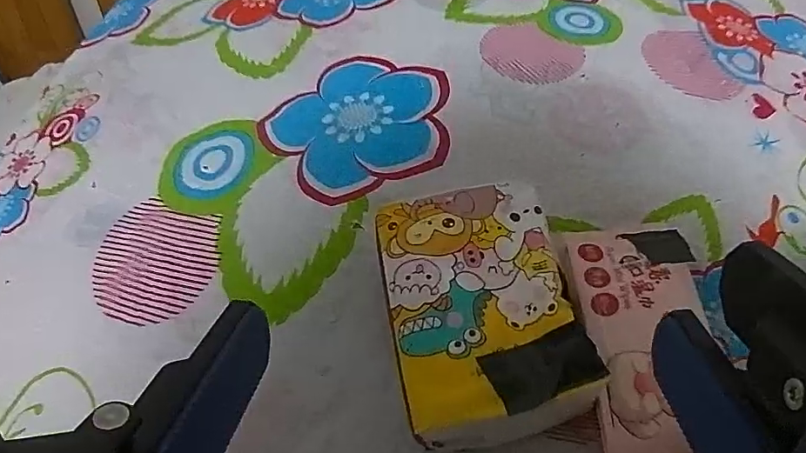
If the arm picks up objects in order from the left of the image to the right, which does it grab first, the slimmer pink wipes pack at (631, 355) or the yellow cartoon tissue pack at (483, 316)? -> the yellow cartoon tissue pack
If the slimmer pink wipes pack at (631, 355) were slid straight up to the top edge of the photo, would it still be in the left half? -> no
